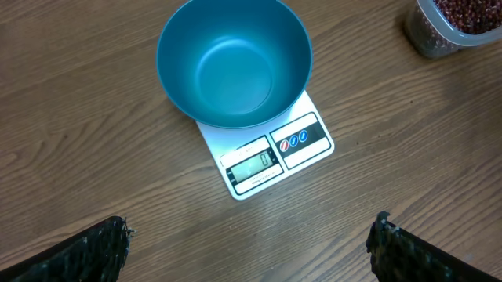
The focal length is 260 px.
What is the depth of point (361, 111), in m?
0.369
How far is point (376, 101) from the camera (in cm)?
37.3
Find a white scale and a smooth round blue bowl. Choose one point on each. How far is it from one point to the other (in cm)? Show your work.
White scale: pixel (262, 153), depth ≈ 33.3 cm
Smooth round blue bowl: pixel (234, 49), depth ≈ 34.4 cm
Difference in the image plane ≈ 14.4 cm
Depth difference = 34.4 − 33.3 = 1.1 cm
Total distance = √(difference in the image plane² + depth difference²) = √(14.4² + 1.1²) = 14.4 cm
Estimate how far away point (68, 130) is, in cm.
35.4
